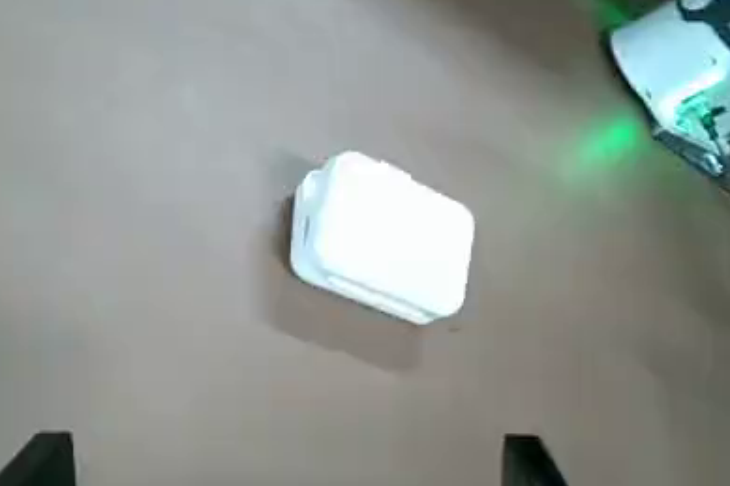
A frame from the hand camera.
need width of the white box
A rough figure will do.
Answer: Probably around 113mm.
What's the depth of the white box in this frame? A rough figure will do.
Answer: That's 417mm.
